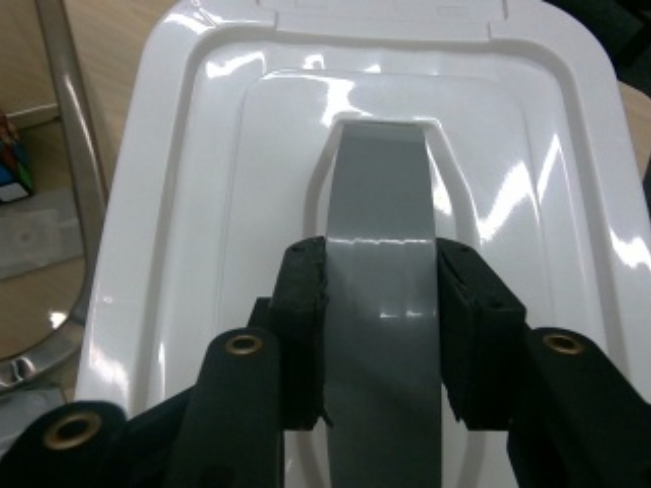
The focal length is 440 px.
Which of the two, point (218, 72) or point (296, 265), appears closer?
point (296, 265)

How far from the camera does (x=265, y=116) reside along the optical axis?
18.3 cm

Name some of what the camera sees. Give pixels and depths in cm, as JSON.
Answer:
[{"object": "grey handle", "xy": [381, 306], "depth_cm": 8.8}]

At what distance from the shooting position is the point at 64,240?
0.281m

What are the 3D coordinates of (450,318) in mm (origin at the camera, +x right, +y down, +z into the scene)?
(24, 14, 83)

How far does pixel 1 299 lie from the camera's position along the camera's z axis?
0.268m

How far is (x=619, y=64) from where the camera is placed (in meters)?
0.983

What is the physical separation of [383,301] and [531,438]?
0.034m

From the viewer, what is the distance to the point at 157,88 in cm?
17.3

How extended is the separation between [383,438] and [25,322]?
26.0 centimetres

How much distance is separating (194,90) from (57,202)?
16.2 cm

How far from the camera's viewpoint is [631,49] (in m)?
0.950

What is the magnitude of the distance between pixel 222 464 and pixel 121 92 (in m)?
0.340

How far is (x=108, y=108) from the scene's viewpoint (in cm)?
32.0

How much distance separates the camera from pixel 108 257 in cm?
14.6

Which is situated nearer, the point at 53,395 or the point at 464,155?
the point at 464,155

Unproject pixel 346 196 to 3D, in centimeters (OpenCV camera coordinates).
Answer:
(0.5, -1.1, 10.1)

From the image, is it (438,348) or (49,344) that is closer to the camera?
(438,348)
